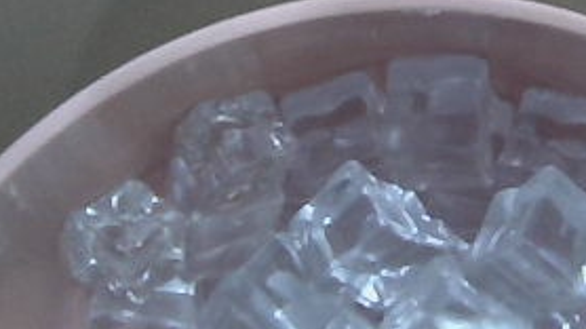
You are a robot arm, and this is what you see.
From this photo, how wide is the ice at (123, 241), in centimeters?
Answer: 2.5 centimeters or so.
